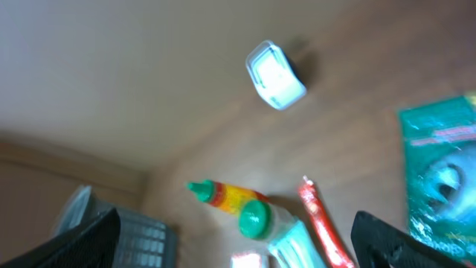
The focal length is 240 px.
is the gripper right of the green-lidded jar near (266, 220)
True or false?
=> false
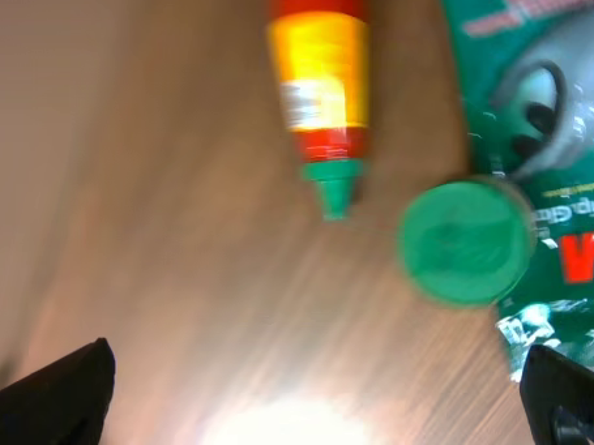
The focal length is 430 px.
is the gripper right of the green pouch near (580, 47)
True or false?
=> false
